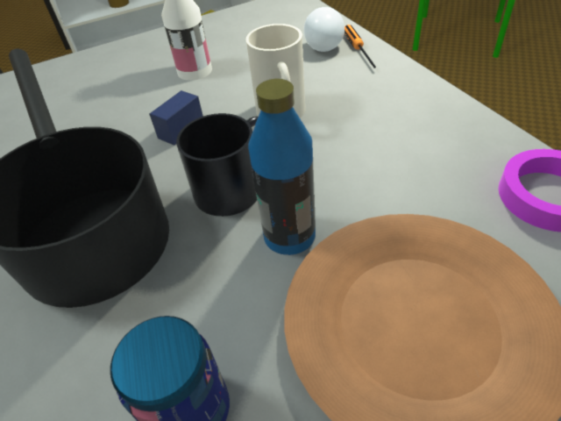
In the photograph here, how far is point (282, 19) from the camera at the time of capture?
33.20 inches

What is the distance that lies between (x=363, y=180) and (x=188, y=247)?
0.217 m

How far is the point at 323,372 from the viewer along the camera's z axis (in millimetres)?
365

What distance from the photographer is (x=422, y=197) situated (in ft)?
1.655

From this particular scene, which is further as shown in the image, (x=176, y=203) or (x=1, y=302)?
(x=176, y=203)

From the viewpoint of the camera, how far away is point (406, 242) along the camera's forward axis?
17.77 inches

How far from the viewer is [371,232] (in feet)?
1.507

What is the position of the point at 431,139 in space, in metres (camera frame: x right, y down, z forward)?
(0.194, -0.091, 0.573)

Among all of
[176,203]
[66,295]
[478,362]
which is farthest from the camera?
[176,203]

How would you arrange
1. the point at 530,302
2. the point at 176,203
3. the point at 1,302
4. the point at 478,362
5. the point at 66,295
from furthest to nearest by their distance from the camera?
1. the point at 176,203
2. the point at 1,302
3. the point at 66,295
4. the point at 530,302
5. the point at 478,362

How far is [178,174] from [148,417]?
333 millimetres

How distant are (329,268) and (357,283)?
30 mm

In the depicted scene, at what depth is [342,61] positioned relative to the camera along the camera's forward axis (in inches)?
28.39

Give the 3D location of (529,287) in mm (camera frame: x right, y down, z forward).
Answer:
(224, 69, 402)

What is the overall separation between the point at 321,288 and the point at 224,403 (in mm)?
135

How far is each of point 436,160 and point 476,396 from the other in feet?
0.938

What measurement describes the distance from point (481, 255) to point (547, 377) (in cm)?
12.1

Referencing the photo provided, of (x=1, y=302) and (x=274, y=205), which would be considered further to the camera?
(x=1, y=302)

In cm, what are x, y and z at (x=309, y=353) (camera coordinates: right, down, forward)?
(2.5, 12.0, 37.6)

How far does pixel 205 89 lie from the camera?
698 mm

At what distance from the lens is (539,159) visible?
502 mm

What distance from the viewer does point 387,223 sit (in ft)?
1.525
